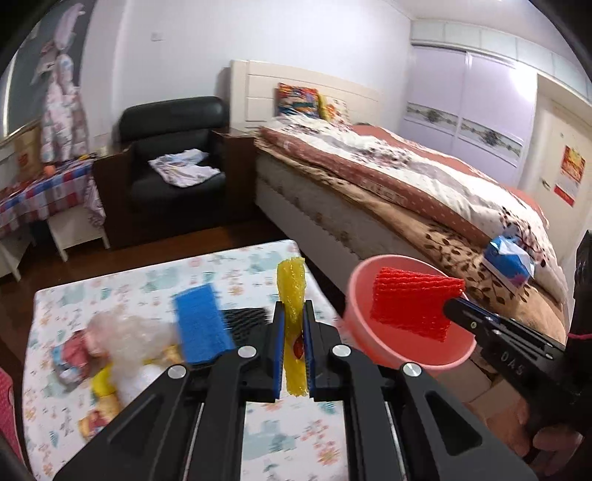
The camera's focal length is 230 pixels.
Operator: Compute the depth of the point at (175, 125) in camera coordinates. I need it in m.
Robot: 1.23m
Operator: Is the point at (403, 102) at a shallower depth than the point at (366, 378)? Write 1 for yes and 0 for no.
Robot: 0
Operator: Need depth of the point at (435, 251) from the camera. I need it in m.
Robot: 0.49m
